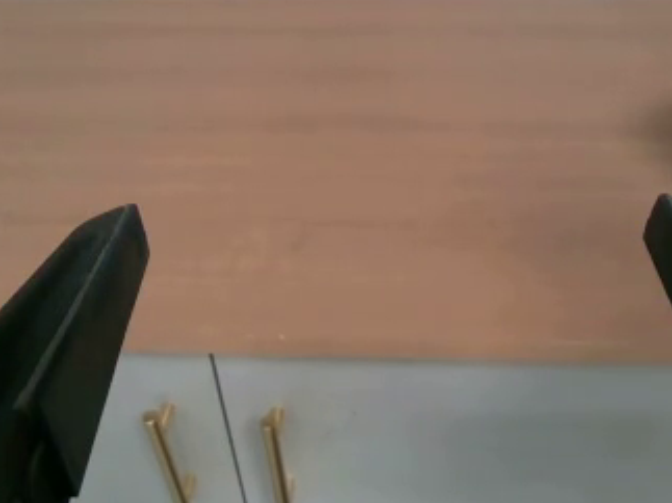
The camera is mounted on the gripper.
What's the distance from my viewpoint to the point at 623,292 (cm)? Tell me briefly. The estimated depth of the point at 623,292 from the camera is 42.7 centimeters.
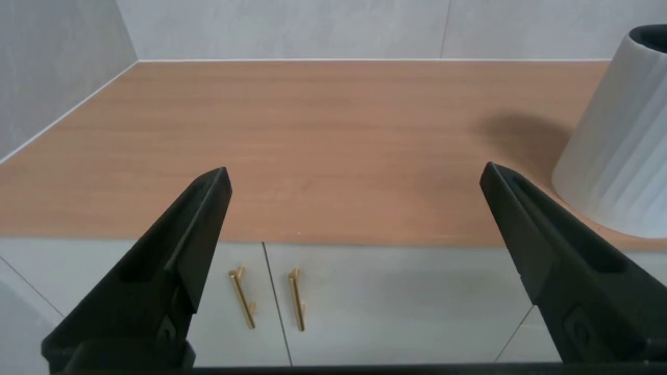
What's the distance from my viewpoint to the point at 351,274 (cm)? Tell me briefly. The estimated depth of the point at 351,274 from the camera is 46.1 centimeters.
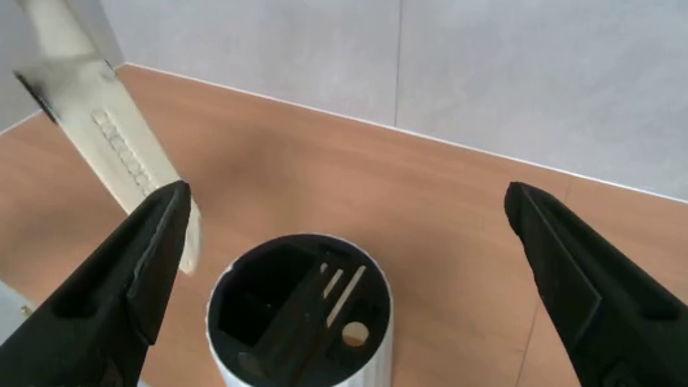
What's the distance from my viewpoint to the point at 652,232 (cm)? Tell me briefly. The estimated depth of the point at 652,232 from the camera is 63.8 centimeters.
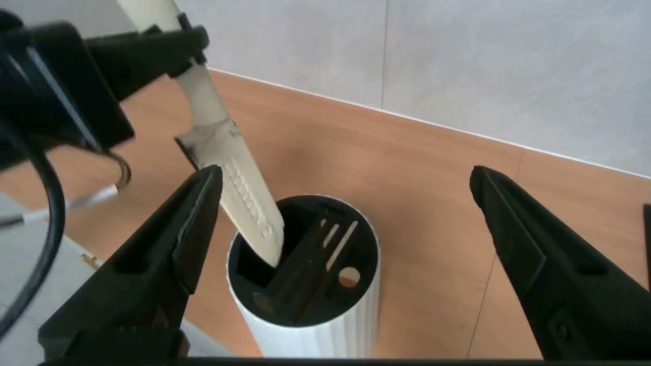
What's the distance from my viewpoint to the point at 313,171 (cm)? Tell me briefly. The estimated depth of the point at 313,171 from the camera is 69.8 centimeters.
